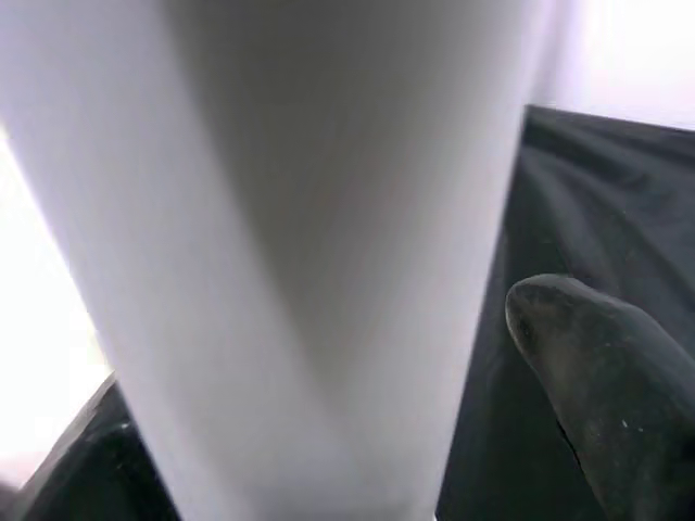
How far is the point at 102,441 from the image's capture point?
63 millimetres

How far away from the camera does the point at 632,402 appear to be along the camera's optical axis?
63 millimetres

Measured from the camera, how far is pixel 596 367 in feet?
0.229

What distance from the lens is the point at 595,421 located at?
0.223 ft

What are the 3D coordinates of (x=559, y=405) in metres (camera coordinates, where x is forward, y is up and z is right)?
(0.077, -0.027, 0.037)

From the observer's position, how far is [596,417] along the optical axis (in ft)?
0.222

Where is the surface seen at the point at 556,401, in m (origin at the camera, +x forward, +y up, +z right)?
(0.078, -0.026, 0.037)

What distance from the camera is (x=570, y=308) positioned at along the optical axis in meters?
0.079

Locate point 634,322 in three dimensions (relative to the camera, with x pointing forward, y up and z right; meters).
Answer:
(0.070, -0.011, 0.046)

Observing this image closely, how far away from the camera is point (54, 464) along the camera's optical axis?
0.060m

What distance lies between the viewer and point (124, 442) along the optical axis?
0.211 feet

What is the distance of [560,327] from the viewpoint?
0.079 meters
